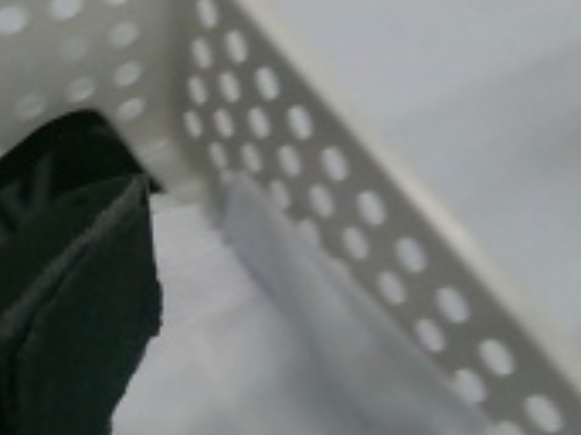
Query: i need the depth for the basket wall at (338, 171)
Round it.
Result: roughly 0.18m
